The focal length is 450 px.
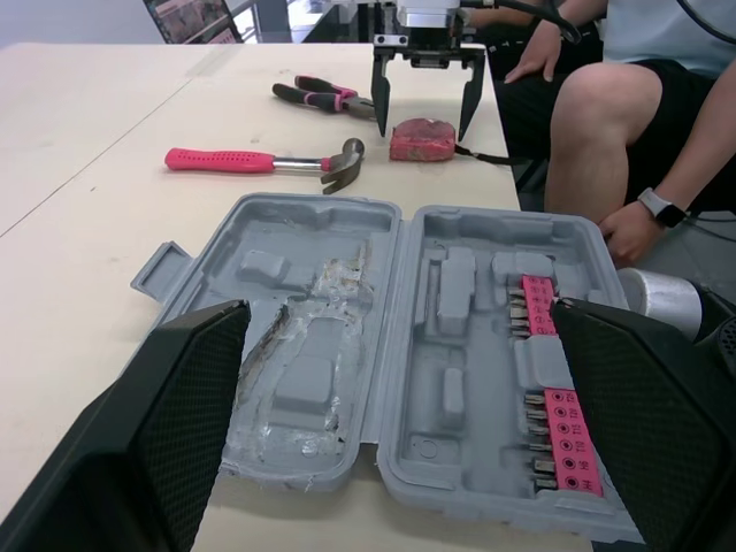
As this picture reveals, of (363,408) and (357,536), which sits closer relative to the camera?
(357,536)

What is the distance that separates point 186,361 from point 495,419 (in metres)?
0.17

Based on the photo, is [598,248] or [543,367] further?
[598,248]

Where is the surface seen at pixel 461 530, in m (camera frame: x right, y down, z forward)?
(0.039, 0.100, 0.175)

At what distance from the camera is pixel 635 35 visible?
0.91m

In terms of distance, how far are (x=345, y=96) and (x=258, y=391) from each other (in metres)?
0.37

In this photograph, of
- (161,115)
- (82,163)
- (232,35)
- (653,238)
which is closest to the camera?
(82,163)

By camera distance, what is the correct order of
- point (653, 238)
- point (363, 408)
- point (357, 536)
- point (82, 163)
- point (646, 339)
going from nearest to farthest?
1. point (646, 339)
2. point (357, 536)
3. point (363, 408)
4. point (82, 163)
5. point (653, 238)

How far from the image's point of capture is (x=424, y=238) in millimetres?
298

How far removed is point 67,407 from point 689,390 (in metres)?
0.26

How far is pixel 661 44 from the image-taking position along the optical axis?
0.87m

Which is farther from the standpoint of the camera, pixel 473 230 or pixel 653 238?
pixel 653 238

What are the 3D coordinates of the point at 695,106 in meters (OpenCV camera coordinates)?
(0.572, -0.292, 0.763)

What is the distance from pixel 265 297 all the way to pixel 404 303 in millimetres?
81

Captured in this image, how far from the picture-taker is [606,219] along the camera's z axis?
82.3cm

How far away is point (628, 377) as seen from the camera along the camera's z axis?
0.241 ft

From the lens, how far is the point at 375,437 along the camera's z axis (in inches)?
7.54

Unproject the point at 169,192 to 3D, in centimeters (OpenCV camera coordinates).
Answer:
(-16.2, -7.0, 37.8)

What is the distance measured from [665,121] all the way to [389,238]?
0.73 metres

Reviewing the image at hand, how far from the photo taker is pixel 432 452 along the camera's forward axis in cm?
19.0

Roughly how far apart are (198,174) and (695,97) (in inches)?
32.81

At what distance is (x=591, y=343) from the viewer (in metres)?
0.09

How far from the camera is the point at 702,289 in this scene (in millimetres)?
343
